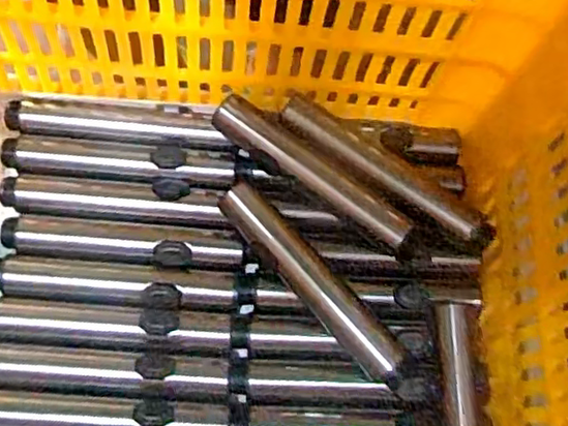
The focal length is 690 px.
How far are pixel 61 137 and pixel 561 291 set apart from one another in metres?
0.310

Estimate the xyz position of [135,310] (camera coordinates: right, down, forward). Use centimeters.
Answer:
(-8.9, 5.8, 40.7)

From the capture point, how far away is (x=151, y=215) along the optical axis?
1.406 ft

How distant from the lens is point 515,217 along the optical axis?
0.410m

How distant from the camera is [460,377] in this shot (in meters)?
0.387

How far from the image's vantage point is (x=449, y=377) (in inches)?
15.26

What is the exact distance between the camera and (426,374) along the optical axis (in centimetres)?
39.2

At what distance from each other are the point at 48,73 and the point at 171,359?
201 mm

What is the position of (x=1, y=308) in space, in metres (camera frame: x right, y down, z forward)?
(-0.168, 0.057, 0.404)

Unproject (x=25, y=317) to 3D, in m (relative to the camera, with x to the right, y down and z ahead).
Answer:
(-0.154, 0.062, 0.403)

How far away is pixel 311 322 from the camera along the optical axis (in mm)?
406

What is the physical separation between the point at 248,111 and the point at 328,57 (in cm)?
6.0

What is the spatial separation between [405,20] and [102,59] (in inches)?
7.36

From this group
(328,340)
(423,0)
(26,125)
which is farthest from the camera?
(26,125)

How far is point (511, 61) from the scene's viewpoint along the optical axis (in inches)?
15.33

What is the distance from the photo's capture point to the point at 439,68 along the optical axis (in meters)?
0.418

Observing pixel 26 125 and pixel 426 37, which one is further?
pixel 26 125

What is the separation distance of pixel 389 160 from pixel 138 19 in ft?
0.568

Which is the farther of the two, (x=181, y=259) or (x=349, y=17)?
(x=181, y=259)

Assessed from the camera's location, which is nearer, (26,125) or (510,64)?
(510,64)

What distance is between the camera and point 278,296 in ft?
1.355

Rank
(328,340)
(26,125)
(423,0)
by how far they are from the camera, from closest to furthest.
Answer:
(423,0), (328,340), (26,125)

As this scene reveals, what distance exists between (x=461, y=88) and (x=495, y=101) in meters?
0.022
